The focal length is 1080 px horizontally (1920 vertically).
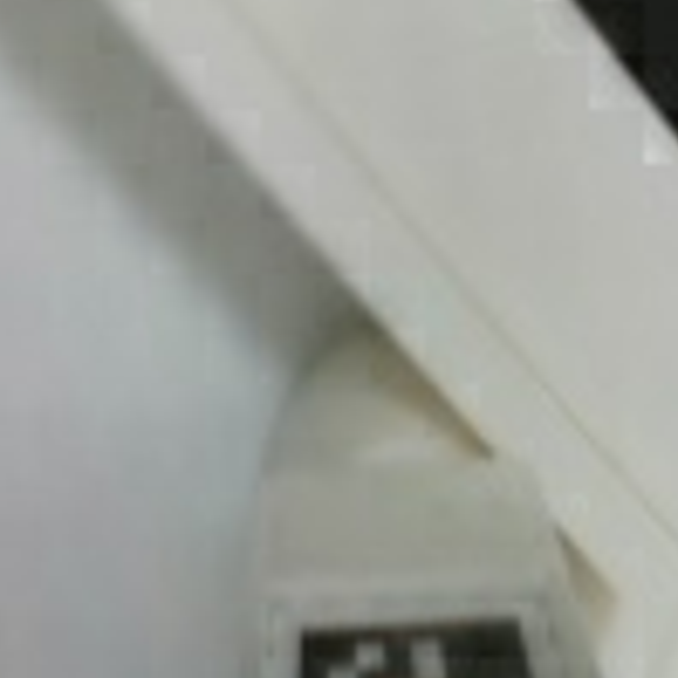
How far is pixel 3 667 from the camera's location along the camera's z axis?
0.15 m

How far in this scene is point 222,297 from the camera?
14.4 cm

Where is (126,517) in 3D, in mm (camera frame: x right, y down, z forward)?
(-29, 14, 148)

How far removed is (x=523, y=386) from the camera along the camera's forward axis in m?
0.12

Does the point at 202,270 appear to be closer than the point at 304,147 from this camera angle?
No

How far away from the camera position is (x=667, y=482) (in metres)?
0.12

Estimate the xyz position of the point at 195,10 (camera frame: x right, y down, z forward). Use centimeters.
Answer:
(-1.5, -1.9, 11.3)

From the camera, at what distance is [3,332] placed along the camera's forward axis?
14.3 centimetres

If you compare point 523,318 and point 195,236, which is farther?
point 195,236

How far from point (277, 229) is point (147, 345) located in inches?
0.76

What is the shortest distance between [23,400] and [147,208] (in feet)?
0.07

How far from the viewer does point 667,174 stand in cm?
11.9

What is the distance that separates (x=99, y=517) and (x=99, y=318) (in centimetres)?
1.6

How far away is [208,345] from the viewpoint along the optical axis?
14.5 centimetres

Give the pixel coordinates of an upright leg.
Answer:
(434, 660)

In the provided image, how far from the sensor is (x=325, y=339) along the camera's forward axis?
0.15m
